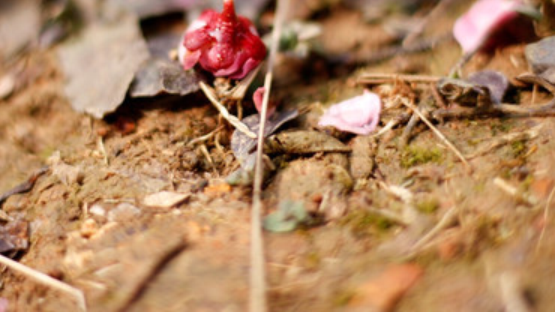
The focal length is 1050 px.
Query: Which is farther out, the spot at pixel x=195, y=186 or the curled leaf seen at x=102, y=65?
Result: It would be the curled leaf seen at x=102, y=65.
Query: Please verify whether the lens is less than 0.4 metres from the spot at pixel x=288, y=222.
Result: Yes.
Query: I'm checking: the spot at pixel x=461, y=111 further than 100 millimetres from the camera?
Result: Yes.
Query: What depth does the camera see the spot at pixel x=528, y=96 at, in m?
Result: Somewhere near 0.180 metres.
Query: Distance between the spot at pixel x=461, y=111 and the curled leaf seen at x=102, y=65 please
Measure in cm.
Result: Around 6.7 centimetres.
